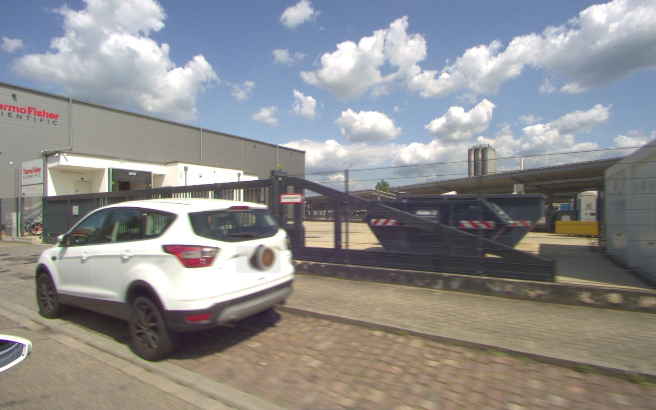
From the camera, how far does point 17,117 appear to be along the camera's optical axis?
2505 cm

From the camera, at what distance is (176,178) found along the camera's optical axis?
3029cm

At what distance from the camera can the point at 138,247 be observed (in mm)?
3686

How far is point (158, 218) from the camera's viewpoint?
12.3 ft

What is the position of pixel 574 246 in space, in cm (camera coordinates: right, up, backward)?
(901, -125, -1230)

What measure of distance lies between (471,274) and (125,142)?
3393cm

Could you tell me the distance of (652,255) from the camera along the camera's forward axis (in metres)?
6.45

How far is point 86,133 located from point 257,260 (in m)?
32.5

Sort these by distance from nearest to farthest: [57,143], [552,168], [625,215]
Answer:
[625,215] < [552,168] < [57,143]

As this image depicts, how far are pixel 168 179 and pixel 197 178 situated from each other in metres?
2.64

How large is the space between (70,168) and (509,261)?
32.3 m

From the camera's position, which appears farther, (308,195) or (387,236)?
(308,195)

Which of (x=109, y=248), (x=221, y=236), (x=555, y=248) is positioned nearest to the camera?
(x=221, y=236)

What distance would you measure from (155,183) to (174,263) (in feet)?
108

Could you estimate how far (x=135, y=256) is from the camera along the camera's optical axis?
367 cm

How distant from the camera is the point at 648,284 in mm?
5863

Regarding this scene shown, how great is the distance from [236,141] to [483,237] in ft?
130

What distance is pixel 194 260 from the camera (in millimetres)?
3312

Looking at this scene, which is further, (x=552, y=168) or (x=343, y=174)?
(x=552, y=168)

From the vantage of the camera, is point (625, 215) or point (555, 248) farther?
point (555, 248)

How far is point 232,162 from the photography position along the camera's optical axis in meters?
41.0

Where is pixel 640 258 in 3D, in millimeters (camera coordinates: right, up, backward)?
(6778, -982, -7281)

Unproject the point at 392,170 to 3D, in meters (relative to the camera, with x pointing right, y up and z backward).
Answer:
(1.20, 0.73, -6.31)
